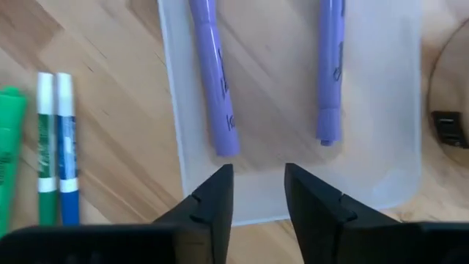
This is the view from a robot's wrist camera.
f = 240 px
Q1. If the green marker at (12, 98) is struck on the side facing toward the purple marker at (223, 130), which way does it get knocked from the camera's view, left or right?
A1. left

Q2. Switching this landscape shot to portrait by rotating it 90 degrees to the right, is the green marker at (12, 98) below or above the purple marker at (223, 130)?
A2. above

